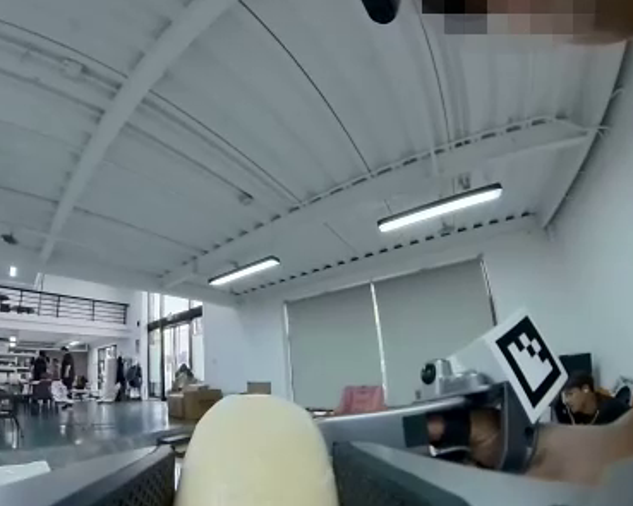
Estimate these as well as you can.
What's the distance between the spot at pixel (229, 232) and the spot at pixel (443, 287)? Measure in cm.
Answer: Roughly 320.1 cm in a straight line.
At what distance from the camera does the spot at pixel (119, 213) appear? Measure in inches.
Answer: The depth is 86.1 in.
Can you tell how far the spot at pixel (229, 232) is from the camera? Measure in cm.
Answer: It's about 303.0 cm away.
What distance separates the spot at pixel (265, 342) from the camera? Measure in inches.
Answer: Somewhere near 187.2 in.
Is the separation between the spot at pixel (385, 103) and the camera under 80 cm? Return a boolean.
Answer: false
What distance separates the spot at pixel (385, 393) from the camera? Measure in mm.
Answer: Estimated at 3794 mm.
